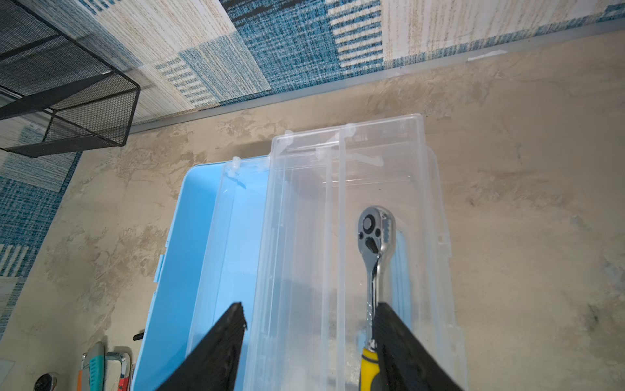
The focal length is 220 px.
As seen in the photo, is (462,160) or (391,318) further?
(462,160)

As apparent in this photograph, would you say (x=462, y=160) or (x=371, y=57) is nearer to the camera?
(x=462, y=160)

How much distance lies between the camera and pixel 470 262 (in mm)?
229

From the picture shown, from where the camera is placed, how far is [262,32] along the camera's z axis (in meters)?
0.340

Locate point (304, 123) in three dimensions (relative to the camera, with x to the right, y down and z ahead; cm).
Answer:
(-0.8, -10.8, 36.7)

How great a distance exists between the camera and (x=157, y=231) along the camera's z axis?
40.6cm

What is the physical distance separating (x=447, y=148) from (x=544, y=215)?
111mm

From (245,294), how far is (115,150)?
0.528 m

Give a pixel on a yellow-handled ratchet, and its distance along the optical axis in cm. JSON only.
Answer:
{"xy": [373, 243], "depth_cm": 15.0}

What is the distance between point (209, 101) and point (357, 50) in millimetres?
323

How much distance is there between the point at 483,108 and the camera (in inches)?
10.77

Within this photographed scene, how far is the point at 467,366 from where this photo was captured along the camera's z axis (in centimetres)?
20.6

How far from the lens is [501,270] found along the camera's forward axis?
0.219 m

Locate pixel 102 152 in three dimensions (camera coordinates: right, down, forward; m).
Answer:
(-0.542, -0.100, 0.575)

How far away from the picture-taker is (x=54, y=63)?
0.413m

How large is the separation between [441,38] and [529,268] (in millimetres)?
299

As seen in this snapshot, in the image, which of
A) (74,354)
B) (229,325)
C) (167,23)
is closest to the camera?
(229,325)

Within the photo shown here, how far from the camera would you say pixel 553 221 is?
217 millimetres
